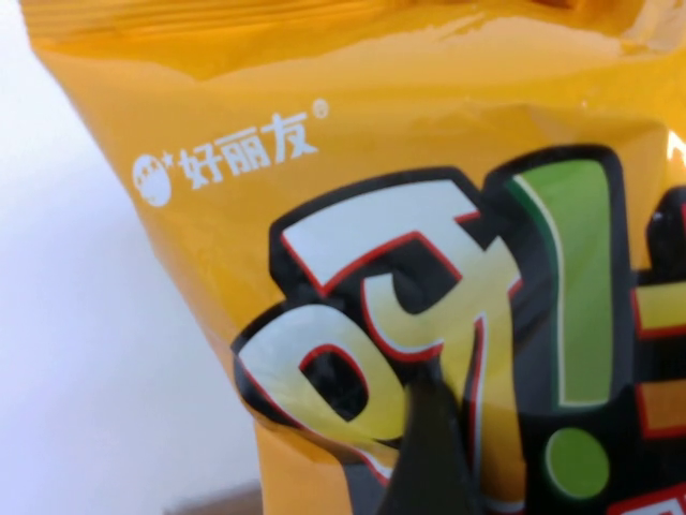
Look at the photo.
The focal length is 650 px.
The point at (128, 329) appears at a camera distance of 31 cm.
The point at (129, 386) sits 33 cm from the camera.
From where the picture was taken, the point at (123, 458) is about 36 cm away.
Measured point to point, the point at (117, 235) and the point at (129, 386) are 9 cm apart.
